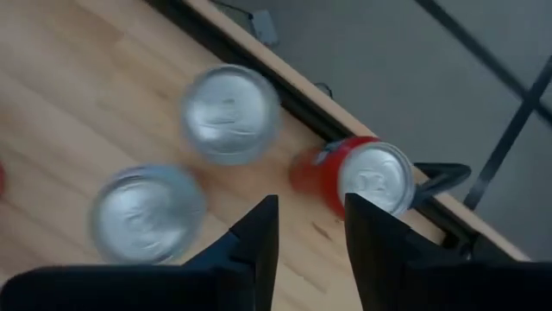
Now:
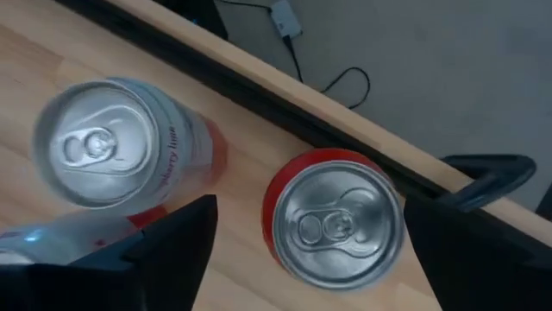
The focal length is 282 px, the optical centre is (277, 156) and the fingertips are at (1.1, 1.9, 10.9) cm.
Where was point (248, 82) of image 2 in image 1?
[289, 86]
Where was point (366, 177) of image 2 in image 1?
[392, 153]
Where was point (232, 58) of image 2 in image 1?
[274, 64]
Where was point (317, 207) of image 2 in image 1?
[364, 170]
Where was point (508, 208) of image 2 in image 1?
[448, 200]
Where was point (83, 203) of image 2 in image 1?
[210, 149]
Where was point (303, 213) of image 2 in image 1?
[355, 172]
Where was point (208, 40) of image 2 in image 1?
[255, 44]
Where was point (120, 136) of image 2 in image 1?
[244, 108]
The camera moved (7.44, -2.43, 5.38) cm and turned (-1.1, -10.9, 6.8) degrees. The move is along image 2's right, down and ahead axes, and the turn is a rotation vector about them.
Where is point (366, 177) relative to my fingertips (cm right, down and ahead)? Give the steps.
In image 1: (392, 153)
Lens distortion: small
With the camera's turn undone = (392, 153) rotated by (1.1, 10.9, -6.8) degrees = (459, 129)
Disparity in x = 459 - 366 = 93 px
Pixels from centre = 459 - 277 = 182 px
Depth = (focal length * move right - pixels from centre * move ahead) / disparity = (282 * 7.44 - 182 * 5.38) / 93 = (2098.08 - 979.16) / 93 = 1118.92 / 93 = 12.0 cm
Right of the camera = (x - centre x) * depth / focal length = (366 - 277) * 12.0 / 282 = 3.8 cm
Down from the camera = (y - centre y) * depth / focal length = (177 - 156) * 12.0 / 282 = 0.9 cm
Offset = (right, down, depth) - fingertips = (3.8, 0.9, 12.0) - (1.1, 1.9, 10.9) = (2.7, -1.0, 1.1) cm
Between the fingers? maybe
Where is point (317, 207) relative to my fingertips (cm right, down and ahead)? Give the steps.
In image 1: (364, 170)
Lens distortion: small
With the camera's turn undone = (364, 170) rotated by (1.1, 10.9, -6.8) degrees = (428, 151)
Disparity in x = 428 - 317 = 111 px
Pixels from centre = 428 - 277 = 151 px
Depth = (focal length * move right - pixels from centre * move ahead) / disparity = (282 * 7.44 - 151 * 5.38) / 111 = (2098.08 - 812.38) / 111 = 1285.7 / 111 = 11.6 cm
Right of the camera = (x - centre x) * depth / focal length = (317 - 277) * 11.6 / 282 = 1.6 cm
Down from the camera = (y - centre y) * depth / focal length = (207 - 156) * 11.6 / 282 = 2.1 cm
Offset = (right, down, depth) - fingertips = (1.6, 2.1, 11.6) - (1.1, 1.9, 10.9) = (0.5, 0.2, 0.7) cm
Between the fingers? maybe
